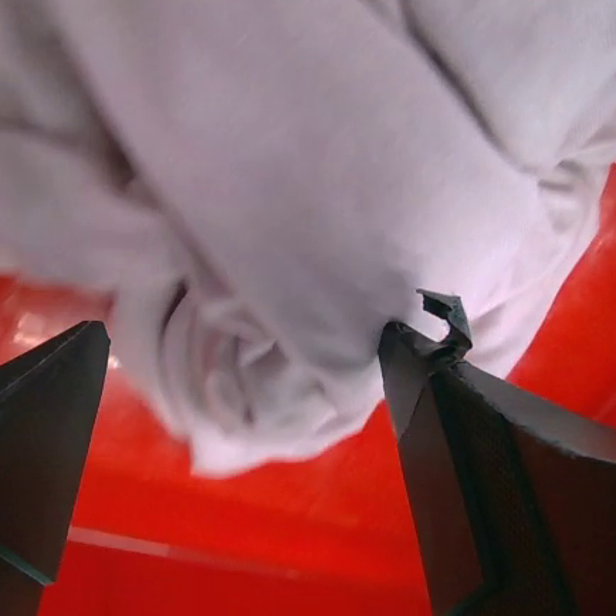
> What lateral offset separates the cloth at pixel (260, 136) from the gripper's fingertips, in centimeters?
right by 0.5 centimetres
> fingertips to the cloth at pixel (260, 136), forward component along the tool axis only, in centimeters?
3.8 centimetres
